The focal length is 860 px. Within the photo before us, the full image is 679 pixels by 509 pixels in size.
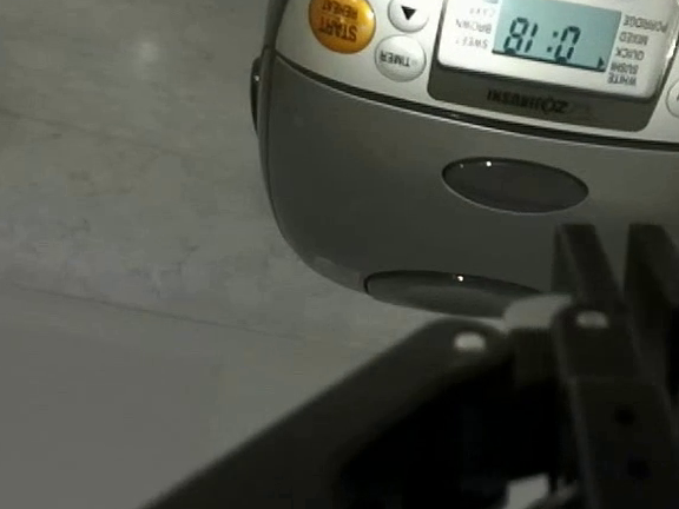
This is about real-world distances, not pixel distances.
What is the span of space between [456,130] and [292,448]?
23.8 centimetres

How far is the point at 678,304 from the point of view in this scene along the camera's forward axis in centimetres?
13.1

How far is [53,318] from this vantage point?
0.787 metres

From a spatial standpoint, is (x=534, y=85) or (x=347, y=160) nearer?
(x=534, y=85)

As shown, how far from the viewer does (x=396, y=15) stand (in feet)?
0.976

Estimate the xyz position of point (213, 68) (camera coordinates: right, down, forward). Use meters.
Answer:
(-0.096, -0.144, 0.677)

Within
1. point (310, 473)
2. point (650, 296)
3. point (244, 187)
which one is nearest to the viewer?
point (310, 473)

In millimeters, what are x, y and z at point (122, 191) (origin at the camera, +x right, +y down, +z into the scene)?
(-195, -59, 816)

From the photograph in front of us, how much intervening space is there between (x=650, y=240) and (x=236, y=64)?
54.9 cm

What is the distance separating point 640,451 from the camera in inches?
3.54

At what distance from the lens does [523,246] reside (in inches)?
14.78

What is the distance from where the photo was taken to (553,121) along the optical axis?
315mm

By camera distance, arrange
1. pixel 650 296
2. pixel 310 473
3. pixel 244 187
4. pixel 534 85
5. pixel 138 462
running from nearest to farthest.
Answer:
pixel 310 473
pixel 650 296
pixel 534 85
pixel 138 462
pixel 244 187

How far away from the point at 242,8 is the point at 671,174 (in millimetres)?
352

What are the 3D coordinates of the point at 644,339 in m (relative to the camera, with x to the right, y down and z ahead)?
(0.050, 0.014, 0.138)

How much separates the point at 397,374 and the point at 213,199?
734 mm

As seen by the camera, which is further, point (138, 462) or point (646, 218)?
point (138, 462)

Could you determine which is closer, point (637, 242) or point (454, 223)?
point (637, 242)

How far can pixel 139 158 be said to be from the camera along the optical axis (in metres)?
0.826

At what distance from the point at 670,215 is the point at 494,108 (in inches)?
4.04

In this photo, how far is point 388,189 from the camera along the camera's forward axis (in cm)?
36.0

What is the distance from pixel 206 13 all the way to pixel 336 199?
286mm

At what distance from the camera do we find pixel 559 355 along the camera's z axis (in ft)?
0.385
